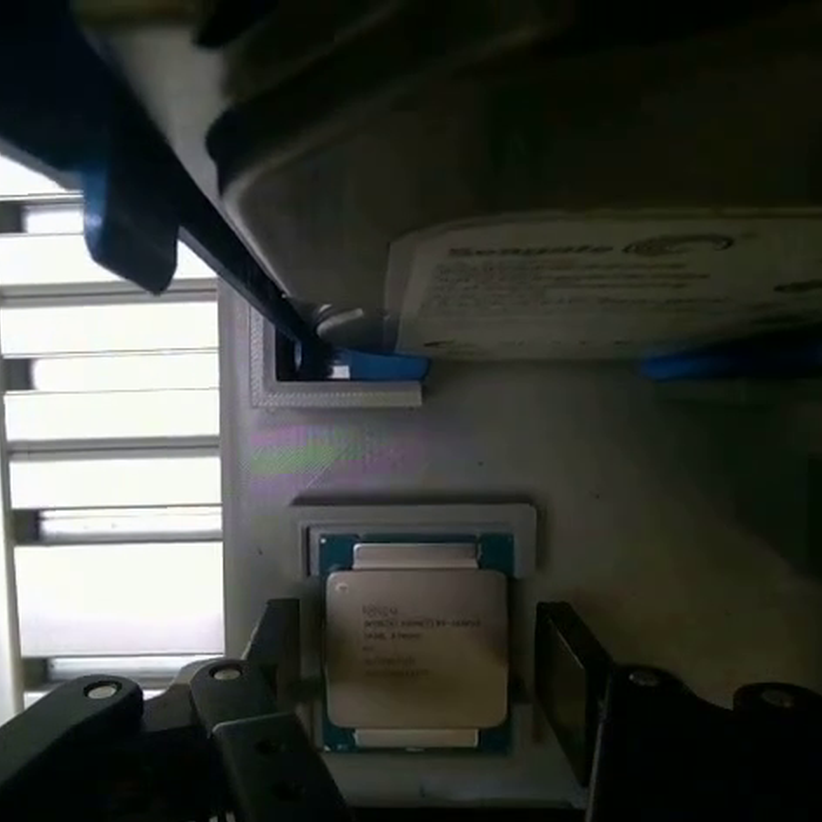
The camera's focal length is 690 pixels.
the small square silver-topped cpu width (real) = 4 cm
